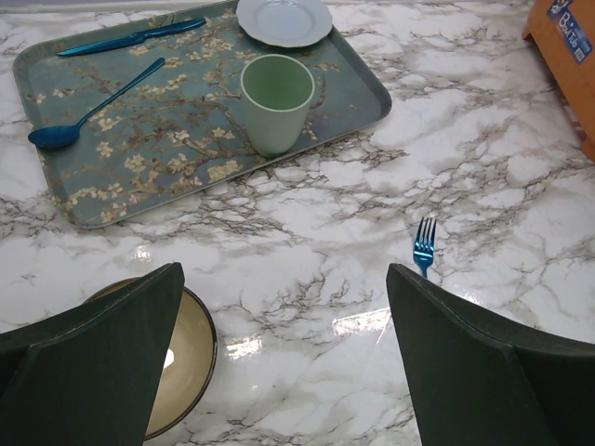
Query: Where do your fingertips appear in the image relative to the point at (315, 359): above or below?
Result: Above.
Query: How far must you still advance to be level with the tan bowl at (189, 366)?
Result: 1.5 inches.
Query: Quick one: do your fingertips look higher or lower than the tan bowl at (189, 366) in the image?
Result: Higher.
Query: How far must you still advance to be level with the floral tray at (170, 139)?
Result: 11.8 inches.
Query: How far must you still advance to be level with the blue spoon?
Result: 10.8 inches.
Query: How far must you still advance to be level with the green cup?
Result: 12.3 inches.
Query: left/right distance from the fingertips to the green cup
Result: Left 0.8 inches.
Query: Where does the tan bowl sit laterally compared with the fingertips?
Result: Left 3.9 inches.
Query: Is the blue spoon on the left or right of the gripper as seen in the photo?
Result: Left.
